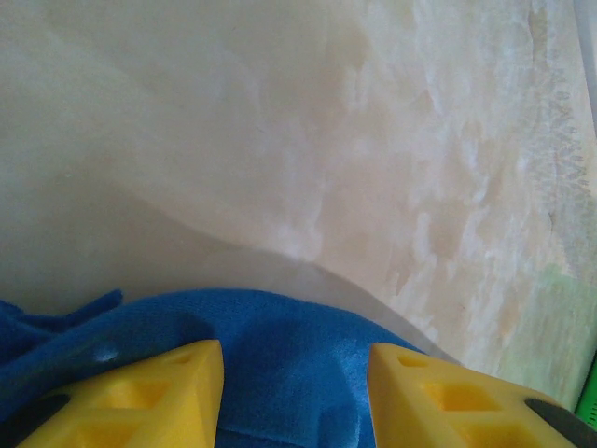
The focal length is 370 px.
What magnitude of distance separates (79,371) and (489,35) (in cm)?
22.3

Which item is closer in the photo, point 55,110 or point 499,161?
point 55,110

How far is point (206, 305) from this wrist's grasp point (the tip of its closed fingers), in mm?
27

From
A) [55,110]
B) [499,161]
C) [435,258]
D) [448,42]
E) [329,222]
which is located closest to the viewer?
[55,110]

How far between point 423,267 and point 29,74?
168 millimetres

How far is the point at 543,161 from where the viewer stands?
26.8cm

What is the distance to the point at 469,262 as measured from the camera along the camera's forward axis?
0.215 m

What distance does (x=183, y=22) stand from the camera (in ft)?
0.291

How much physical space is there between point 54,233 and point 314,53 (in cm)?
9.0

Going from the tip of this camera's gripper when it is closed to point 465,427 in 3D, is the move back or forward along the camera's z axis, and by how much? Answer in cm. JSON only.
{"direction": "back", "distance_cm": 3.5}

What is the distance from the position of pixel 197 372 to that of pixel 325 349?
59 mm

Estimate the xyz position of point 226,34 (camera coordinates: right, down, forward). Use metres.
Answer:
(-0.017, -0.051, 0.096)

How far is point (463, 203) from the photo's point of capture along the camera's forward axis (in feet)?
0.648

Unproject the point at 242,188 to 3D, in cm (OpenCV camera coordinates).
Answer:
(-1.4, -1.1, 10.8)

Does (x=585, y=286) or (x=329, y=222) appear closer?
(x=329, y=222)

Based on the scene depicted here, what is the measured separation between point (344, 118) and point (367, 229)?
45 millimetres

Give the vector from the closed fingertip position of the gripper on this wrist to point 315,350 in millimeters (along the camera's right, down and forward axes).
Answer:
(7, 6, 27)

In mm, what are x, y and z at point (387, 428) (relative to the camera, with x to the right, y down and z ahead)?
(20, 43, 77)

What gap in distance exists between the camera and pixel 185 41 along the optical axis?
0.295ft

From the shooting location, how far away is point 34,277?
0.078 meters

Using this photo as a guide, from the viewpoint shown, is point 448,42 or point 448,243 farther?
point 448,243

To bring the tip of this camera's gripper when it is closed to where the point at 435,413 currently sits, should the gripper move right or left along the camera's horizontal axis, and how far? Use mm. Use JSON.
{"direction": "right", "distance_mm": 23}

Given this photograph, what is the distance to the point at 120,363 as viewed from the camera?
0.260 feet

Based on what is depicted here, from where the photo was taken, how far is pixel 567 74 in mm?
271

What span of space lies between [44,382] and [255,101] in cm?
8.4

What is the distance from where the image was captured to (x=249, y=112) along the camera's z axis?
0.344ft

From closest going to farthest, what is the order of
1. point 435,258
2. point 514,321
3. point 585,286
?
point 435,258 < point 514,321 < point 585,286
